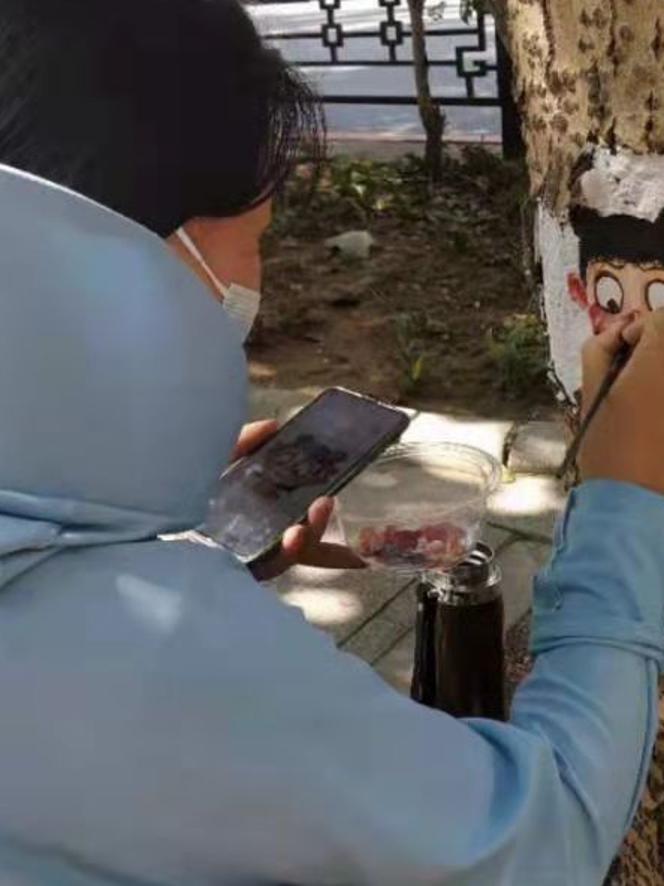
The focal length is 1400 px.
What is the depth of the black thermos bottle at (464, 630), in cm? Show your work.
Endpoints: (480, 542), (480, 718)
Physical size ~ 21.6 cm
Size in pixels = 718 - 542 = 176 px
Depth = focal length * physical size / size in pixels = 1400 * 21.6 / 176 = 171.8 cm
